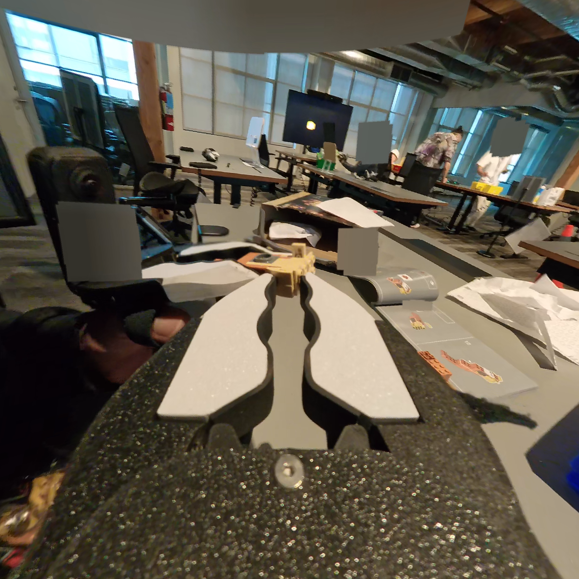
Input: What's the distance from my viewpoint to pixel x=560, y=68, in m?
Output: Approximately 4.843 meters.
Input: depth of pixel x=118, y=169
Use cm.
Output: Estimated at 375.3 centimeters.
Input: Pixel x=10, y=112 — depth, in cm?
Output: Maybe 258.9 centimeters.
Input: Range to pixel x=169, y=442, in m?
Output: It's roughly 0.056 meters from the lens.
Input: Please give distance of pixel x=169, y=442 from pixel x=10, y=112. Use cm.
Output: It comes to 416.6 centimeters.
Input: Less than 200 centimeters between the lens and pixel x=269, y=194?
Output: no
